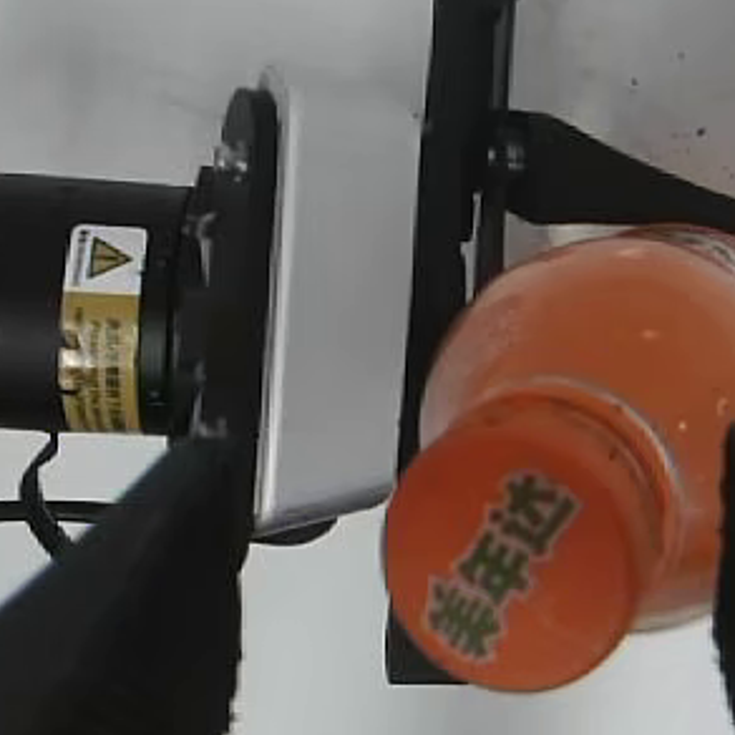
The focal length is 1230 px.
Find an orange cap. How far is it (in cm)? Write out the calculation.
Pixel: (519, 519)
Edges: (420, 647), (625, 442)
Size in pixels = √((625 − 420)² + (647 − 442)²) = 290 px
Physical size ≈ 3.2 cm
Depth = focal length × physical size ÷ size in pixels = 1230 × 3.2 ÷ 290 = 13.6 cm
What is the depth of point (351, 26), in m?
0.388
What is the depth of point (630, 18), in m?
0.369
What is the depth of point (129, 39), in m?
0.404
